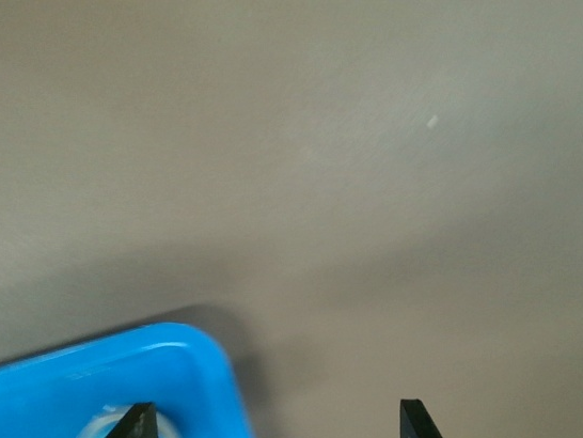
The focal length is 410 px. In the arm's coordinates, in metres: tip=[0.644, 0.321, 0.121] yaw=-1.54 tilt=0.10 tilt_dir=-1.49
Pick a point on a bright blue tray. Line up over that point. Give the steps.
Bright blue tray: at (29, 406)
Going straight down, the gripper lands at: (270, 325)
Offset right in the picture ≈ -0.158 m
Offset up in the picture ≈ -0.045 m
Picture right, in the arm's axes = (cos(yaw), sin(yaw)) = (cos(-1.54), sin(-1.54)) = (0.031, -1.000)
Picture up, in the arm's axes = (-sin(yaw), cos(yaw)) = (1.000, 0.031)
Move = offset right × picture right + offset up × picture up = -0.158 × (0.031, -1.000) + (-0.045) × (1.000, 0.031) = (-0.050, 0.157) m
New position = tip + move = (0.644, 0.321) + (-0.050, 0.157) = (0.594, 0.478) m
Length of the move = √((-0.050)² + 0.157²) = 0.165 m
Lined up to begin with (within 0.02 m)? 0.165 ≥ 0.02, so no
